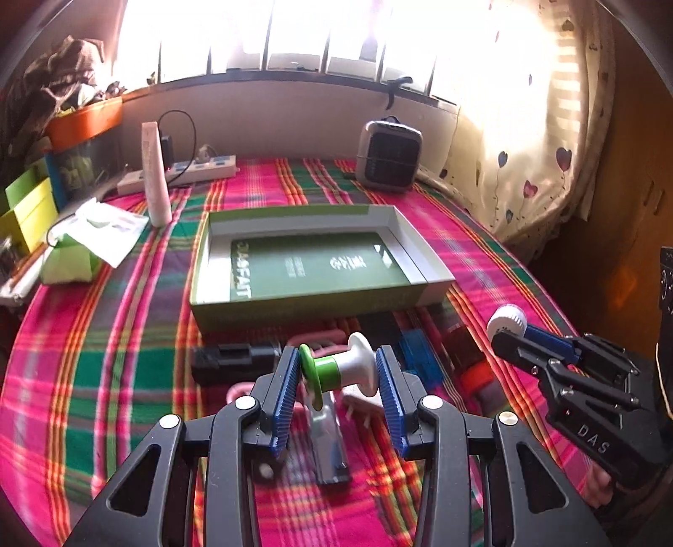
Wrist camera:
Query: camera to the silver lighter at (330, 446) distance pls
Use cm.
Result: 14.0
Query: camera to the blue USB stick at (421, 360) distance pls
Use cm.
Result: 19.3
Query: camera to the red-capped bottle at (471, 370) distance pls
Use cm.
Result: 17.7
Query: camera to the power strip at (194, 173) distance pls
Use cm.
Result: 40.1
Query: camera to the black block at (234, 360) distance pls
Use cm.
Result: 16.1
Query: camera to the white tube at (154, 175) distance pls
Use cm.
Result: 24.4
